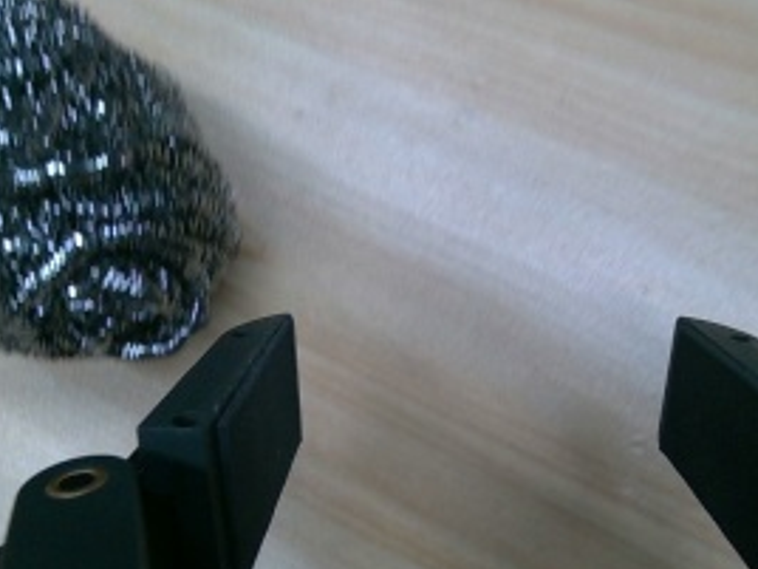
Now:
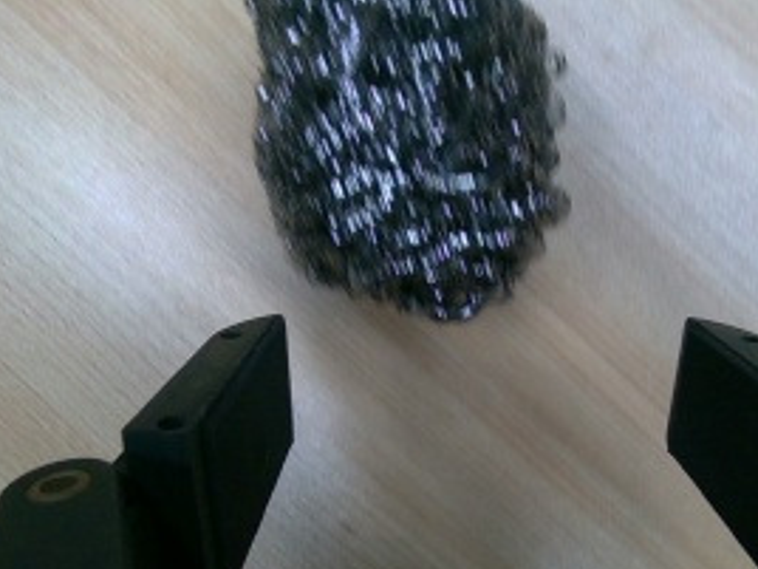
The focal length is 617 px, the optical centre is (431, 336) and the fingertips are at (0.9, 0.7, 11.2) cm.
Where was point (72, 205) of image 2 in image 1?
out of view
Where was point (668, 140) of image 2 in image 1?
[371, 164]
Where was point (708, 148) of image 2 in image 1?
[410, 162]
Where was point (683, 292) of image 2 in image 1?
[427, 293]
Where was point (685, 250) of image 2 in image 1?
[417, 253]
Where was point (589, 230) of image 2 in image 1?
[318, 261]
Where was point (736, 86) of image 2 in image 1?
[418, 107]
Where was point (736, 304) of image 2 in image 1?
[485, 290]
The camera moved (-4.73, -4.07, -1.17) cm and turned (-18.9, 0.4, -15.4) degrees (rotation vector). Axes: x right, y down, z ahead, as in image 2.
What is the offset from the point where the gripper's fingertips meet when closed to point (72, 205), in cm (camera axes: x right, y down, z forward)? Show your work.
In image 1: out of view, so can't triangulate
Depth by eye ≈ 13.0 cm
Right of the camera = (x - centre x) × depth / focal length = (72 - 431) × 13.0 / 617 = -7.6 cm
Down from the camera = (y - centre y) × depth / focal length = (205 - 336) × 13.0 / 617 = -2.8 cm
From the fingertips = (right, down, depth) - fingertips = (-7.6, -2.8, 13.0) - (0.9, 0.7, 11.2) = (-8.5, -3.5, 1.8) cm
Between the fingers? no
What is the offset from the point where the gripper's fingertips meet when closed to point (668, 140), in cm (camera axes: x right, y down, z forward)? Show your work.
In image 1: (371, 164)
Lens distortion: small
Corrected for the turn = (371, 164) rotated by (18.9, -0.4, 15.4) degrees = (443, -98)
Shift in y = -98 - 140 = -238 px
Pixels from centre = -98 - 336 = -434 px
Depth = (focal length × move down - pixels from centre × move ahead) / shift = (617 × (-4.07) - (-434) × (-1.17)) / (-238) = (-2511.19 - 507.78) / (-238) = -3018.97 / (-238) = 12.7 cm
Right of the camera = (x - centre x) × depth / focal length = (668 - 431) × 12.7 / 617 = 4.9 cm
Down from the camera = (y - centre y) × depth / focal length = (140 - 336) × 12.7 / 617 = -4.0 cm
From the fingertips = (right, down, depth) - fingertips = (4.9, -4.0, 12.7) - (0.9, 0.7, 11.2) = (4.0, -4.7, 1.5) cm
Between the fingers? no
